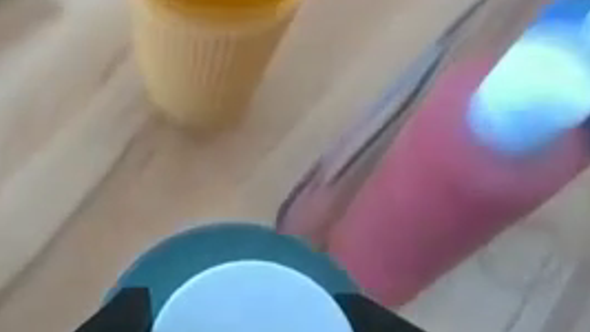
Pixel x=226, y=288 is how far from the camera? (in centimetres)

Around 9.0 centimetres

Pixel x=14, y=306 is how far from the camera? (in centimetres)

Around 30.7 centimetres

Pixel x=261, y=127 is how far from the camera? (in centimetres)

Around 37.0 centimetres

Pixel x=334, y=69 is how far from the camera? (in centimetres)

Around 39.2 centimetres

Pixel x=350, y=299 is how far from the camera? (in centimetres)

Around 10.6 centimetres

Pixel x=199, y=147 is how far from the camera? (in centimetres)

Around 35.9 centimetres

